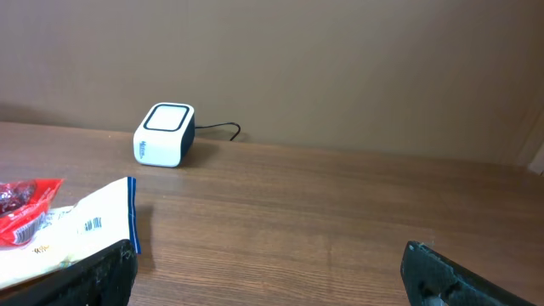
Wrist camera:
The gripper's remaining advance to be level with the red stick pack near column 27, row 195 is 19.1cm.
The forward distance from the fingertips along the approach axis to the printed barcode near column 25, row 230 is 14.7cm.
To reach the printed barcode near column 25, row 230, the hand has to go left.
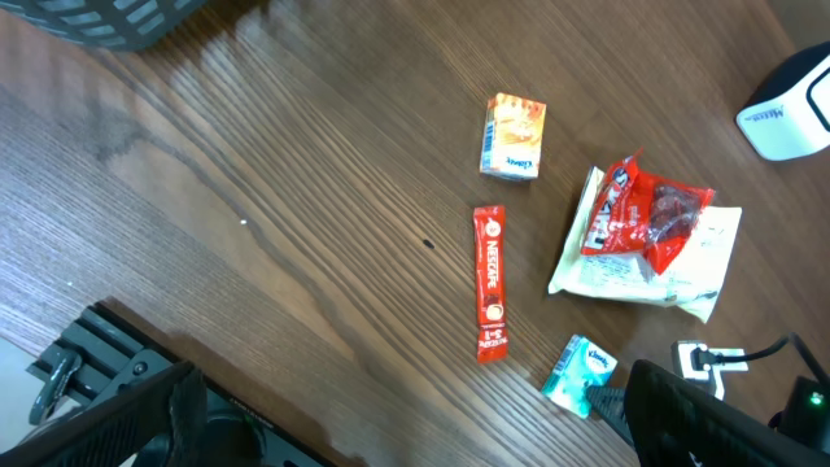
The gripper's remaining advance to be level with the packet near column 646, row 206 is 29.6cm.
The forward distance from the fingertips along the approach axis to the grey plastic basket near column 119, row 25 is 22.9cm.
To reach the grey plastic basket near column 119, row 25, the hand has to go left.
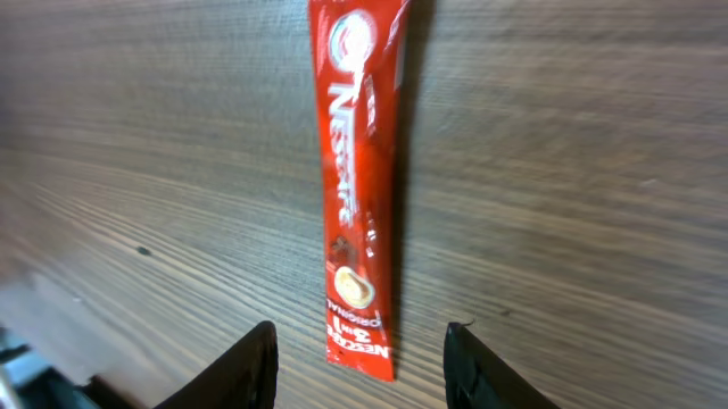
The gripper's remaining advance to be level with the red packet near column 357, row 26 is 4.1cm.
